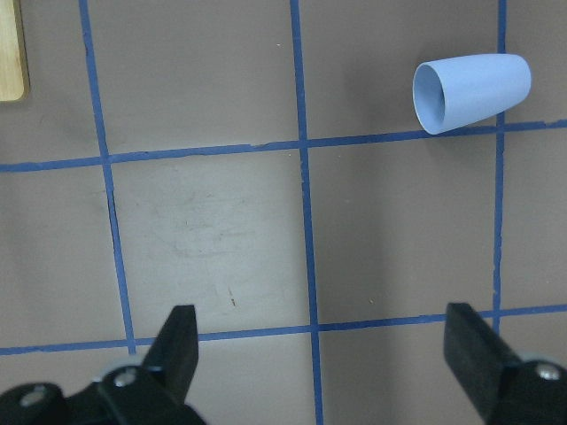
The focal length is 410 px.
Quick check: width of the cup @ (463, 90)? Round it.
About 3 inches.
